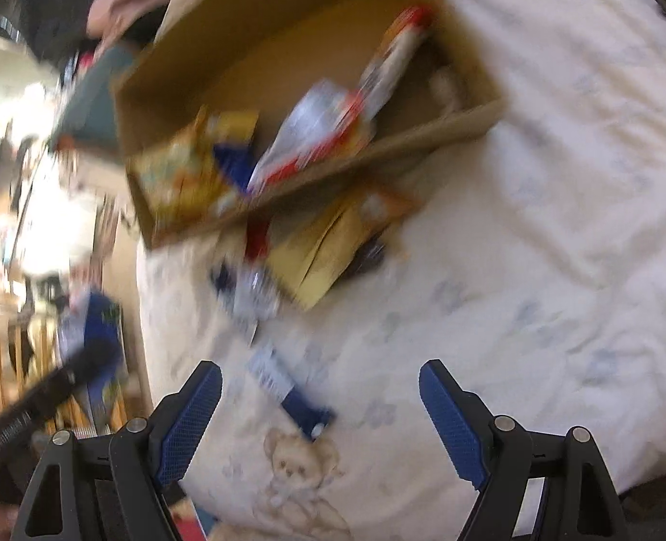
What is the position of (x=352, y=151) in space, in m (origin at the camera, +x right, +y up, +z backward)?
(0.012, 0.072, -0.168)

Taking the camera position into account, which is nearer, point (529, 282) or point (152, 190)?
point (529, 282)

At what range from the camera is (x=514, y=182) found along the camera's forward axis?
0.165 metres

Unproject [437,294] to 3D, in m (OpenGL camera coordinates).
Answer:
(0.069, -0.015, -0.185)

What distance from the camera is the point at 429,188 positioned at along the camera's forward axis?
0.647ft

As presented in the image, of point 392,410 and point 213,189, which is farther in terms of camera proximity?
point 213,189

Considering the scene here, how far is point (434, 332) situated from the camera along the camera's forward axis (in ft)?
0.595

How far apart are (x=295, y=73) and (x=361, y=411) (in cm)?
29.2

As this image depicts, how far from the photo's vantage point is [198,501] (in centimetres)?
26.1

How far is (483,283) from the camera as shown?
0.170 metres

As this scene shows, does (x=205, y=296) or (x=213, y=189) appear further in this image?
(x=205, y=296)

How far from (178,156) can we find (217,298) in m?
0.148

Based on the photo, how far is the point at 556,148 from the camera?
0.483ft

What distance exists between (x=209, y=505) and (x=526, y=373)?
36.3cm

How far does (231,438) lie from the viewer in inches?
9.58

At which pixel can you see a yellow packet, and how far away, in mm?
(327, 249), 187 mm

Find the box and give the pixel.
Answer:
(428, 144)

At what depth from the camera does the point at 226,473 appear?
239 mm

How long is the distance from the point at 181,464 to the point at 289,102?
0.278m
